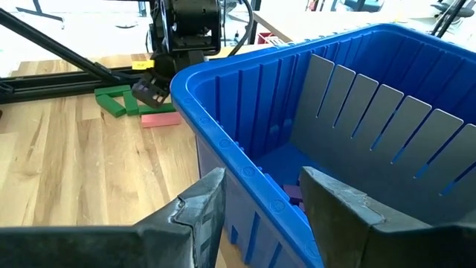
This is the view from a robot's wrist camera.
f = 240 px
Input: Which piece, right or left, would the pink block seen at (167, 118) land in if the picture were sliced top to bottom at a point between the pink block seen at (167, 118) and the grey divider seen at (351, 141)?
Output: left
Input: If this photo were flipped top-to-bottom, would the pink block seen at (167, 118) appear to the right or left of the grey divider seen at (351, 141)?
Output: left
